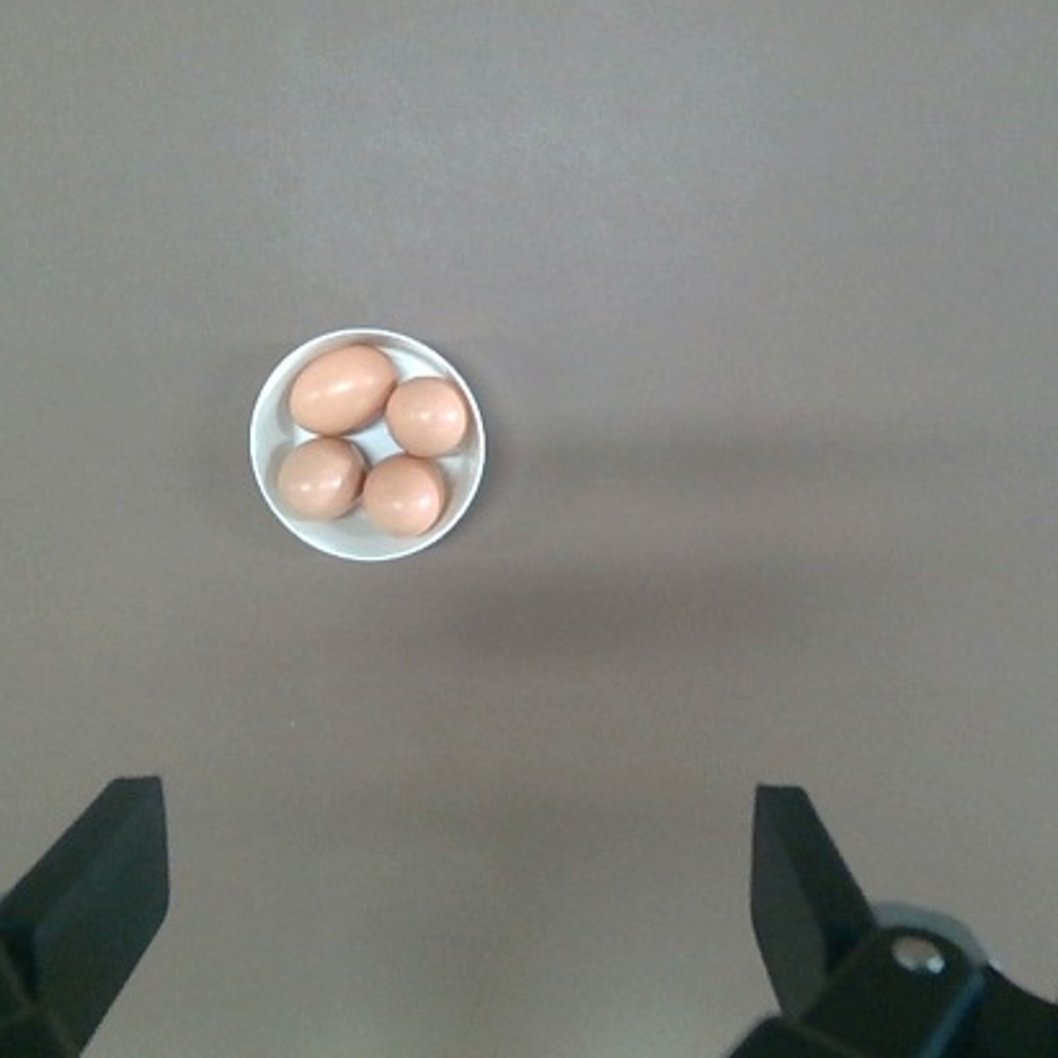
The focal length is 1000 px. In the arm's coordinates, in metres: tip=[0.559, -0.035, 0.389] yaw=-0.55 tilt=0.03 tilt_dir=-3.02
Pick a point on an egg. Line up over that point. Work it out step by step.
Egg: at (341, 388)
Spot straight below the gripper: (528, 453)
Offset right in the image ≈ -0.094 m
Offset up in the image ≈ 0.040 m
Image right, in the arm's axes = (cos(yaw), sin(yaw)) = (cos(-0.55), sin(-0.55)) = (0.853, -0.523)
Image up, in the arm's axes = (-sin(yaw), cos(yaw)) = (0.523, 0.853)
Move = offset right × image right + offset up × image up = -0.094 × (0.853, -0.523) + 0.040 × (0.523, 0.853) = (-0.059, 0.083) m
Goal = tip + move = (0.559, -0.035) + (-0.059, 0.083) = (0.500, 0.048) m
Length of the move = √((-0.059)² + 0.083²) = 0.102 m
Lined up to begin with (within 0.02 m)? 0.102 ≥ 0.02, so no
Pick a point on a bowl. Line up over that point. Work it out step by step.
Bowl: at (274, 432)
Spot straight below the gripper: (528, 453)
Offset right in the image ≈ -0.132 m
Offset up in the image ≈ 0.016 m
Image right, in the arm's axes = (cos(yaw), sin(yaw)) = (cos(-0.55), sin(-0.55)) = (0.853, -0.523)
Image up, in the arm's axes = (-sin(yaw), cos(yaw)) = (0.523, 0.853)
Move = offset right × image right + offset up × image up = -0.132 × (0.853, -0.523) + 0.016 × (0.523, 0.853) = (-0.104, 0.083) m
Goal = tip + move = (0.559, -0.035) + (-0.104, 0.083) = (0.455, 0.048) m
Length of the move = √((-0.104)² + 0.083²) = 0.133 m
Lined up to begin with (within 0.02 m)? 0.133 ≥ 0.02, so no
